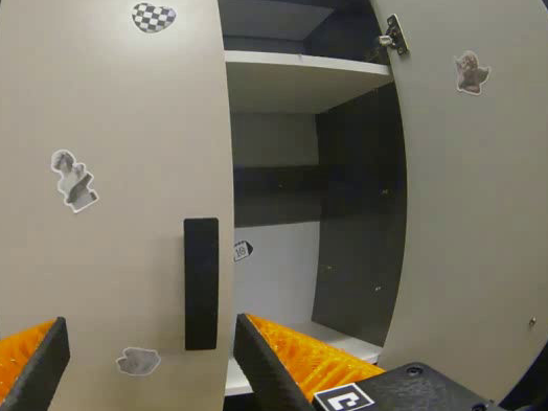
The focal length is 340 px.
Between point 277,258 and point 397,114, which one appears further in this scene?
point 277,258

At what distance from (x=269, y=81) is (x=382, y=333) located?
0.423 meters

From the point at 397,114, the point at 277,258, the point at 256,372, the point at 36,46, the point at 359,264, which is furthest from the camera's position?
the point at 277,258

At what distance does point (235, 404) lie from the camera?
0.365 meters

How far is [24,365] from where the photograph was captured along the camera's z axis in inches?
3.26

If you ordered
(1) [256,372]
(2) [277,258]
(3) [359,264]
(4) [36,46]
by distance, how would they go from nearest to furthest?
(1) [256,372] → (4) [36,46] → (3) [359,264] → (2) [277,258]

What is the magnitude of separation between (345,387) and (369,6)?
0.489m

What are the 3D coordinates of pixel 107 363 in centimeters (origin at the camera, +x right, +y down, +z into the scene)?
(-15.5, 19.4, 28.3)

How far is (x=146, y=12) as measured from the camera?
271mm

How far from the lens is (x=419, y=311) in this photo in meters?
0.365

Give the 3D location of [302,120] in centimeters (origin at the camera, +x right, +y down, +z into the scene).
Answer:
(6.2, -18.1, 63.3)

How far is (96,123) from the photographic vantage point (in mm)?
262

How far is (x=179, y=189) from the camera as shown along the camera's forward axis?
0.969 feet

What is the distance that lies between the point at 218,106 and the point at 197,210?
11.5 centimetres

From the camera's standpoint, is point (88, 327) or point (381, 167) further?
point (381, 167)

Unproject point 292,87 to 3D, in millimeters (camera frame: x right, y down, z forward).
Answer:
(34, -182, 443)

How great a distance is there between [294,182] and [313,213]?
81 mm

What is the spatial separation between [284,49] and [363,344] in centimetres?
60.4

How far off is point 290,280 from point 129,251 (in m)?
0.433

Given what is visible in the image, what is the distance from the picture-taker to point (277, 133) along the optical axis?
2.044 ft

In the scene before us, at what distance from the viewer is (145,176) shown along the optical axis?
0.283 m

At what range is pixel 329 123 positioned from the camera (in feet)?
1.928

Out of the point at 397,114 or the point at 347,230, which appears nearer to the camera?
the point at 397,114
